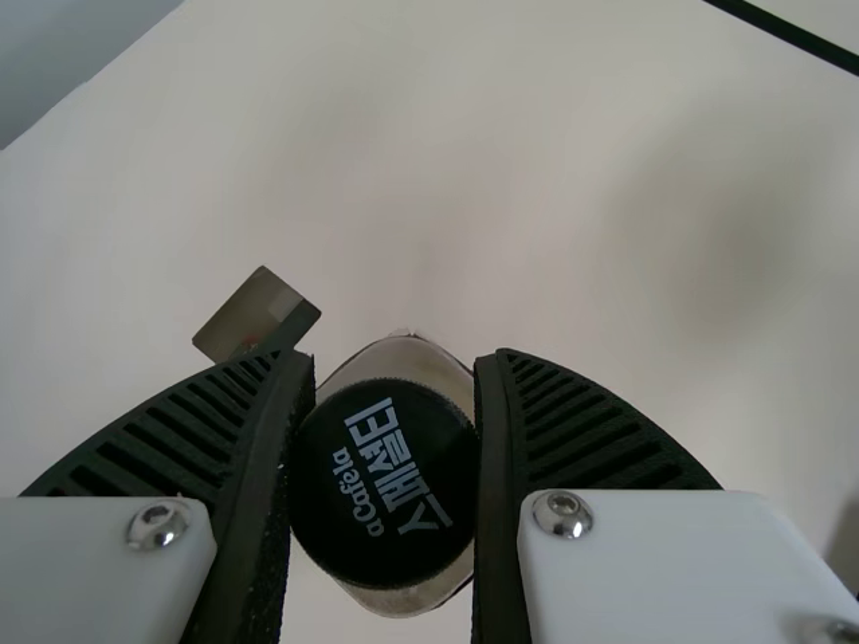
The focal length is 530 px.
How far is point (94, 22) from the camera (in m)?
0.535
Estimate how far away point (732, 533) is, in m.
0.064
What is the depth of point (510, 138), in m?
0.350
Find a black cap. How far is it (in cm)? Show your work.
Position in the image: (385, 455)
Endpoints: (375, 588), (389, 379)
Size in the image = √((389 − 375)² + (588 − 379)²) = 209 px
Actual size ≈ 3.9 cm
Depth = focal length × actual size ÷ size in the image = 530 × 3.9 ÷ 209 = 9.9 cm
